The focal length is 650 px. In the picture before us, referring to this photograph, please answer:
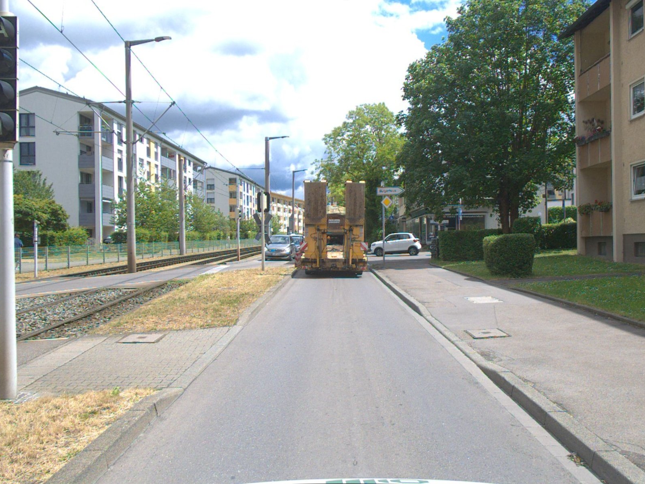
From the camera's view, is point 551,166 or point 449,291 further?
point 551,166

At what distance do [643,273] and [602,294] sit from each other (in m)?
4.92

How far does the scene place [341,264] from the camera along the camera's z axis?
2449cm

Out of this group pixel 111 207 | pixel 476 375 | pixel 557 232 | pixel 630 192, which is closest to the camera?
pixel 476 375

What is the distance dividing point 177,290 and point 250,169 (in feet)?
128

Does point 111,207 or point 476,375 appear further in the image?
point 111,207

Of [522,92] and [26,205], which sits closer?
[522,92]

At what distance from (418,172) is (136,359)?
24.4 meters

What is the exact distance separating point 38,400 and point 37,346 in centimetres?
340

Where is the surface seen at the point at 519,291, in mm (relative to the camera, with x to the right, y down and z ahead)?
(4684, 1130, 15335)

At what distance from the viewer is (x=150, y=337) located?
975cm

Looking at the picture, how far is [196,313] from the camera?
1215 cm

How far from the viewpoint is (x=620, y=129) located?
2392 centimetres

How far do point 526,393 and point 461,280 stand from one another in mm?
13818

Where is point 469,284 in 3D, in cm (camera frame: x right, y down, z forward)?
(409, 114, 1806)

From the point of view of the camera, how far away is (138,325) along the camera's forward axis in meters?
10.7

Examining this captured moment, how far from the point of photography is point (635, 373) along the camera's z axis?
6.45 m

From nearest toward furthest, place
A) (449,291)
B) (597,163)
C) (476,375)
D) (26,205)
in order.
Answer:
(476,375), (449,291), (597,163), (26,205)

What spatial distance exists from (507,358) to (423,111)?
25.6m

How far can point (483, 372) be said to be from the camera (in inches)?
293

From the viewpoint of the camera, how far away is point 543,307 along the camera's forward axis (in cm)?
1228

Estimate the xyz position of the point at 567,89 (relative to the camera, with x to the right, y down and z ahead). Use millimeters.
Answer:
(10970, -6484, 28737)

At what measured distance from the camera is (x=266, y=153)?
56.8 m
